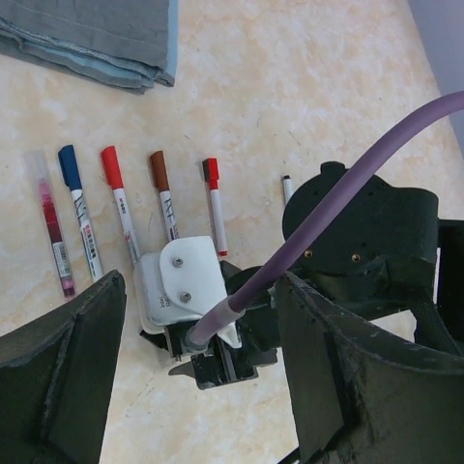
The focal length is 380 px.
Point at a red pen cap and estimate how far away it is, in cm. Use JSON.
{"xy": [210, 164], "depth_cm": 40.0}
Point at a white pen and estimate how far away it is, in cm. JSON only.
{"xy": [109, 154], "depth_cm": 35.4}
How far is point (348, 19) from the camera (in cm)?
56.9
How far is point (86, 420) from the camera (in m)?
0.10
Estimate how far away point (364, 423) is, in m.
0.07
